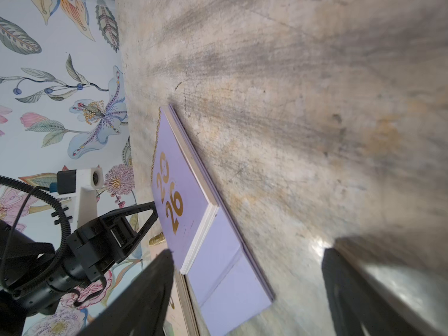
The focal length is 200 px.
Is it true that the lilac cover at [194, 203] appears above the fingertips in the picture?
yes
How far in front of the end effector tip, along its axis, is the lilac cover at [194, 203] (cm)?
8.3
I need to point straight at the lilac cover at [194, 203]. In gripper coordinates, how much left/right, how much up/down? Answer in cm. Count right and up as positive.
[-5.2, -3.6]
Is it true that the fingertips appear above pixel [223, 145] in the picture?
no
